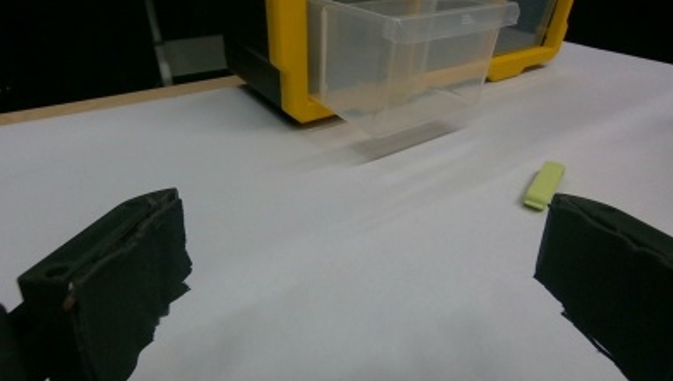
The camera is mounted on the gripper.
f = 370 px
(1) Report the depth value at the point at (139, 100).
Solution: 37.6 centimeters
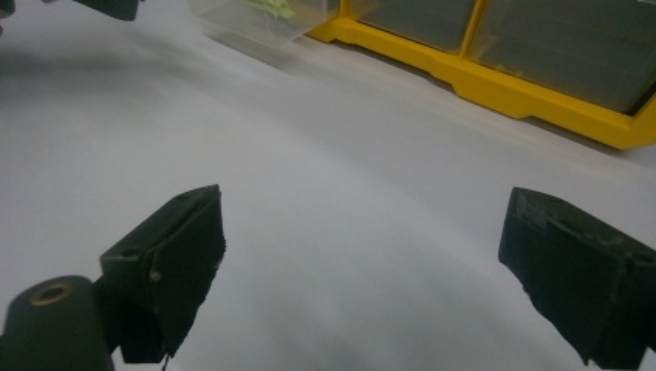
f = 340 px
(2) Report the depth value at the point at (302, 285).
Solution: 16.4 centimeters
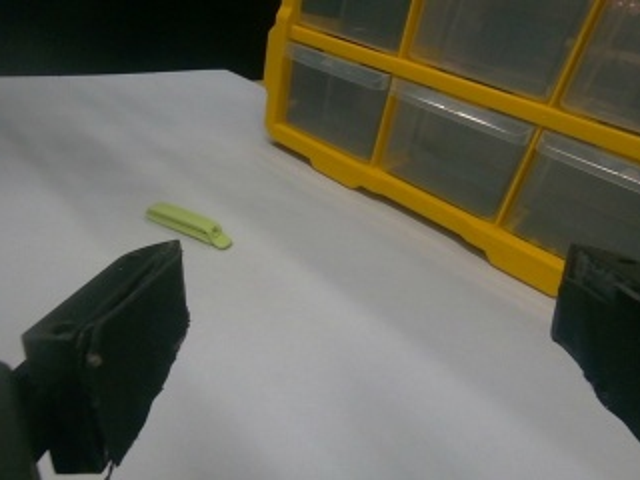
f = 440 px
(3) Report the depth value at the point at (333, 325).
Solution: 25.0 centimeters
